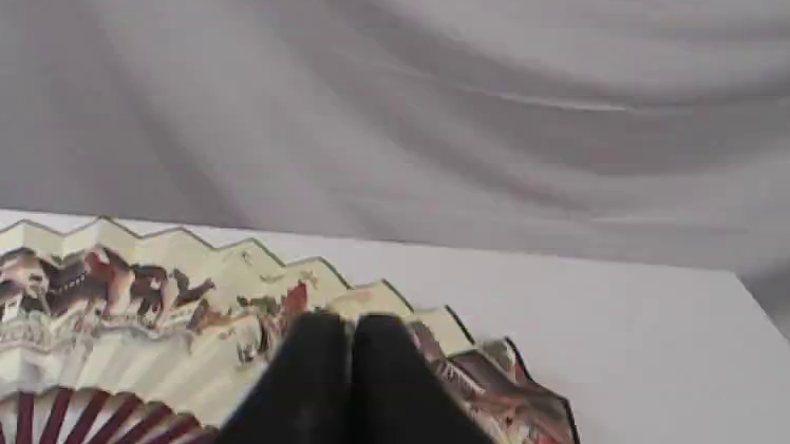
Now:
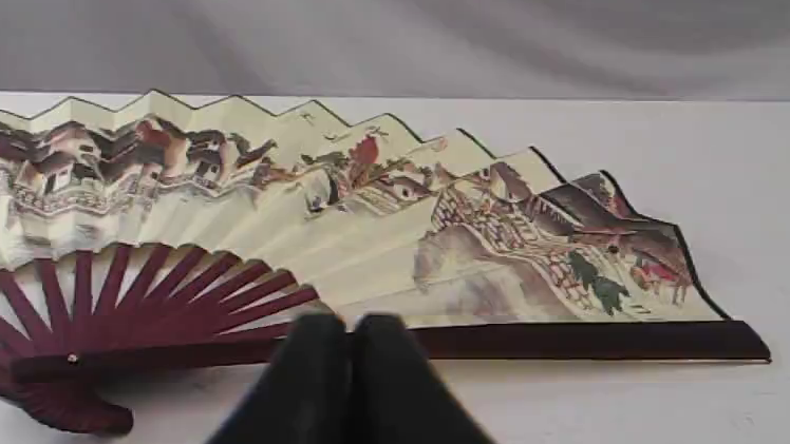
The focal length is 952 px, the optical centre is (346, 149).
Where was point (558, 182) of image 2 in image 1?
[467, 345]
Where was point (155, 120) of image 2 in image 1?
[103, 252]
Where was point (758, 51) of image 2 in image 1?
[675, 176]
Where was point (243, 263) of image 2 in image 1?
[174, 416]
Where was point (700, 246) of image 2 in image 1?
[588, 416]
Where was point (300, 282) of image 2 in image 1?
hidden
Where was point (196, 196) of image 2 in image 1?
[136, 338]
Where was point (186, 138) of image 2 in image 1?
[130, 271]
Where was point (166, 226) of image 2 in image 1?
[105, 369]
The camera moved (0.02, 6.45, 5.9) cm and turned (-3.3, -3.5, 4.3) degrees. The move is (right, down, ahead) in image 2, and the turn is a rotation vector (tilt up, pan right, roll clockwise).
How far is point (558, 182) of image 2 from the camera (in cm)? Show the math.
Match in image 1: (467, 345)
Lens distortion: small
Corrected for the turn = (467, 345) rotated by (3.3, 3.5, -4.3) degrees = (537, 278)
Disparity in y = 278 - 182 = 96 px
Pixels from centre = 278 - 149 = 129 px
Depth = (focal length · move down - pixels from centre · move ahead) / disparity = (952 · 6.45 - 129 · 5.9) / 96 = (6140.4 - 761.1) / 96 = 5379.3 / 96 = 56.0 cm
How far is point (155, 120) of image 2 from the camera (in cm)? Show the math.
Match in image 1: (103, 252)
Lens distortion: small
Corrected for the turn = (103, 252) rotated by (3.3, 3.5, -4.3) degrees = (171, 211)
Disparity in y = 211 - 120 = 91 px
Pixels from centre = 211 - 149 = 62 px
Depth = (focal length · move down - pixels from centre · move ahead) / disparity = (952 · 6.45 - 62 · 5.9) / 91 = (6140.4 - 365.8) / 91 = 5774.6 / 91 = 63.5 cm
